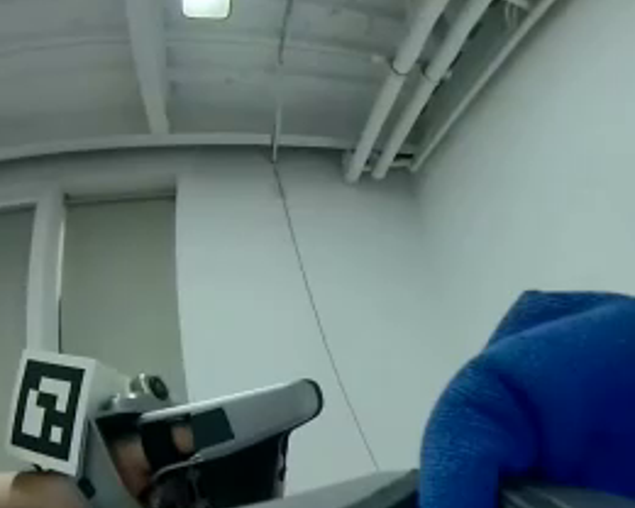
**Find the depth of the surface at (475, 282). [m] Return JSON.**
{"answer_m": 1.87}

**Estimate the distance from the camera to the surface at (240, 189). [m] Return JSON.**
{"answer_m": 2.35}

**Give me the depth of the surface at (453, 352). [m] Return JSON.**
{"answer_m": 2.10}

